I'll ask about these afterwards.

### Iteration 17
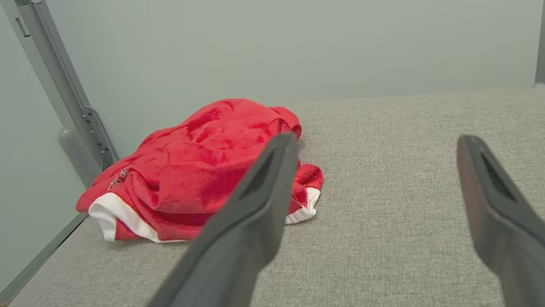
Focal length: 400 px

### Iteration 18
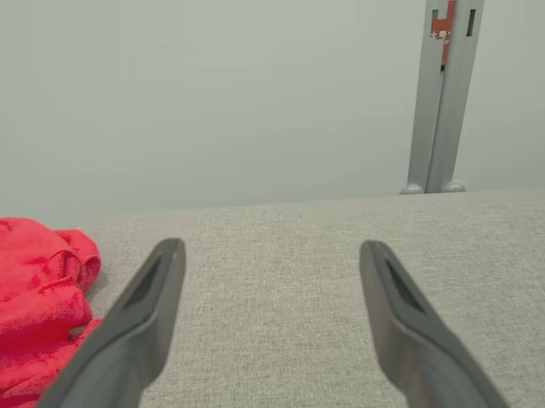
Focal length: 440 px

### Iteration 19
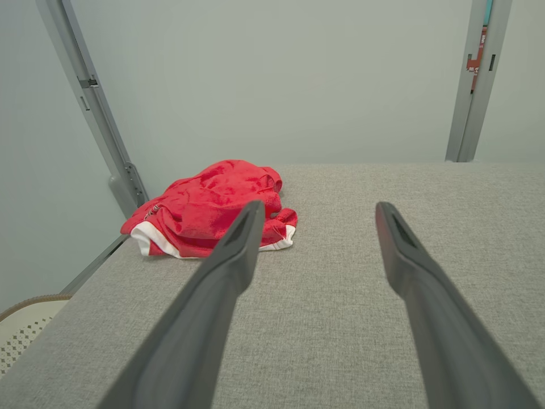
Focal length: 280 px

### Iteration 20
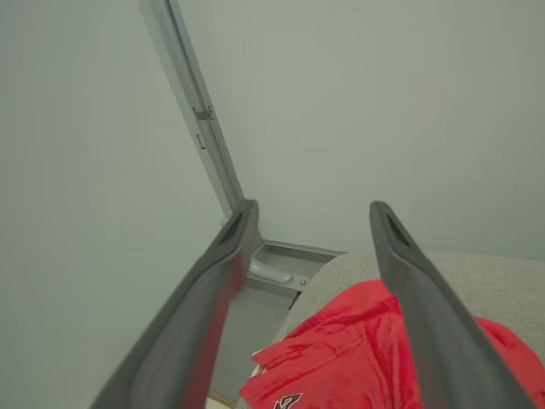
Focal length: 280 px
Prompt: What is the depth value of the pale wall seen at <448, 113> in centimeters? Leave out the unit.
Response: 43.8

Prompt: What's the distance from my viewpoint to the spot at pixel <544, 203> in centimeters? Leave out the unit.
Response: 42.5

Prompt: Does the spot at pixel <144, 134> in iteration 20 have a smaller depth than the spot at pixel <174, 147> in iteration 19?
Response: Yes.

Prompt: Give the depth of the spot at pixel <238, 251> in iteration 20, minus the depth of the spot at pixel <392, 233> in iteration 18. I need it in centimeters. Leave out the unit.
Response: -26.2

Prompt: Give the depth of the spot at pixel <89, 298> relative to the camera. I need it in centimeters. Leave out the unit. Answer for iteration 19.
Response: 29.9

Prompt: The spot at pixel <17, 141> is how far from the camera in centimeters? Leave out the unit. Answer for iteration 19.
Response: 59.9

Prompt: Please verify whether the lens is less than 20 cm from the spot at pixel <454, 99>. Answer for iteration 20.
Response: No.

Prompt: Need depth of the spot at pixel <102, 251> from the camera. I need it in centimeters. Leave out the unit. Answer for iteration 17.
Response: 35.0

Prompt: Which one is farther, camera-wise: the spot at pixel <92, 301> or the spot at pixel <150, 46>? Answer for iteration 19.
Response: spot at pixel <150, 46>

